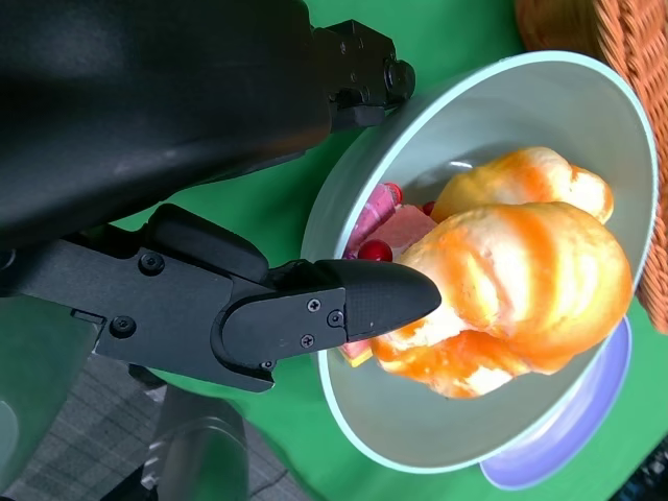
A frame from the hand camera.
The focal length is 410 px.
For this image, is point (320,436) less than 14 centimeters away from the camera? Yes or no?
no
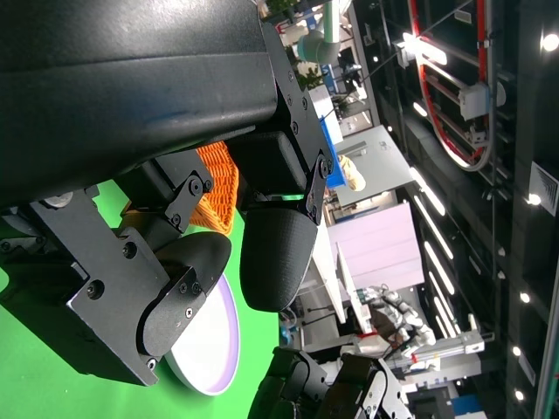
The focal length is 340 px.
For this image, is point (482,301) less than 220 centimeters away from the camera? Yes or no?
no
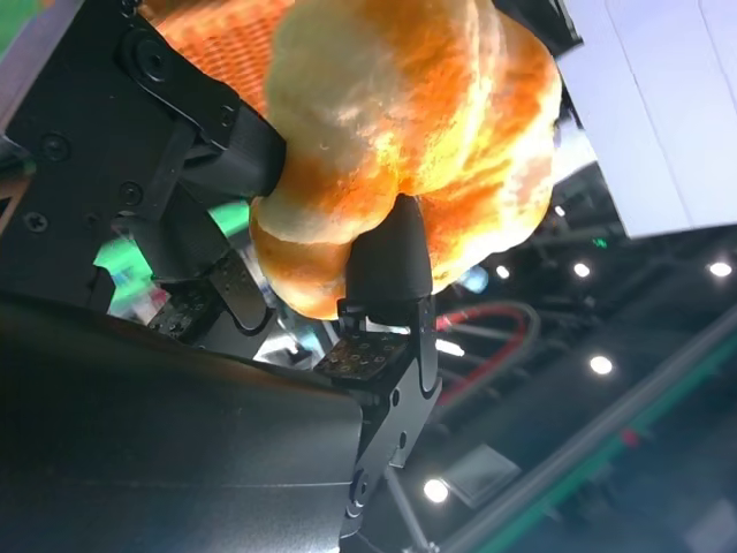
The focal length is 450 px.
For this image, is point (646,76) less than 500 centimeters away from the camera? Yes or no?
yes
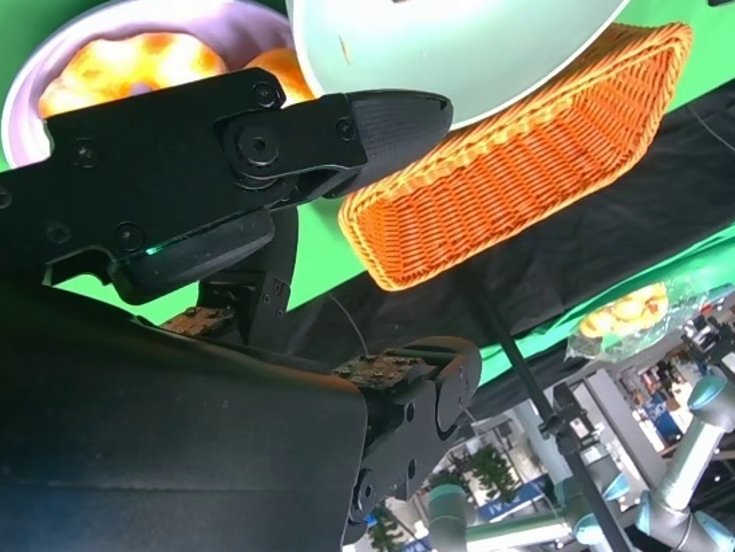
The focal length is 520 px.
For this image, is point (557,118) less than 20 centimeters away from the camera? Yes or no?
no
